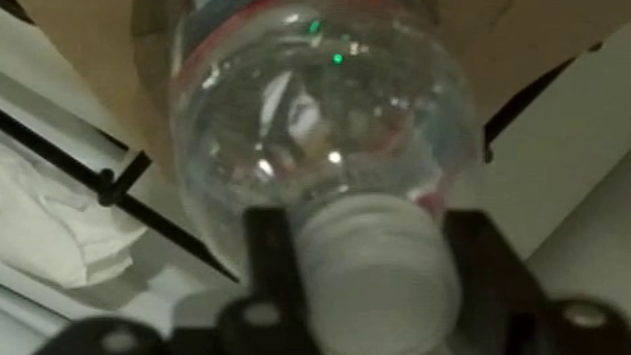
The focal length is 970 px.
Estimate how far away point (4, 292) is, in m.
0.447
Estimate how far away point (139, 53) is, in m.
0.265
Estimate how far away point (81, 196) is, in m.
0.414
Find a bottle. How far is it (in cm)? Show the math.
Position in the image: (322, 119)
Opposite edges: (175, 152), (471, 102)
Size in the image = sqrt((471 - 175)^2 + (152 - 102)^2) = 300 px
Actual size: about 5.9 cm
Distance from the camera = focal length * actual size / size in the image = 970 * 5.9 / 300 = 19.1 cm
